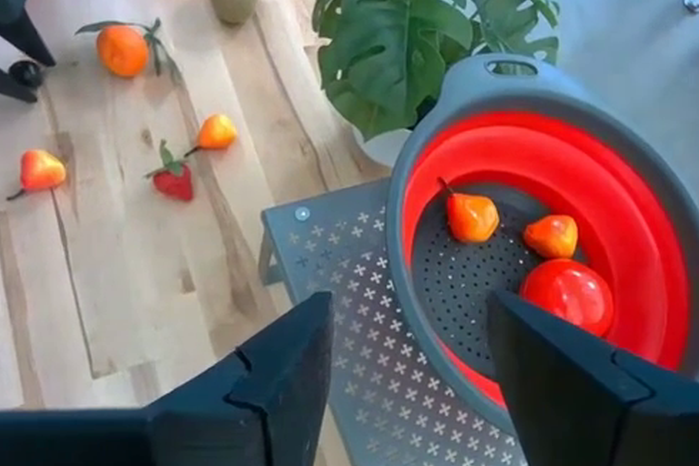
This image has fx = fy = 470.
Query: If this photo were rotated a quarter turn counterclockwise, would the red fruit @ x=565, y=288 end up above or below the small orange @ x=120, y=42?
Result: above
Query: Is it wrong to say the red fruit @ x=565, y=288 isn't to the left of the small orange @ x=120, y=42?
Result: no
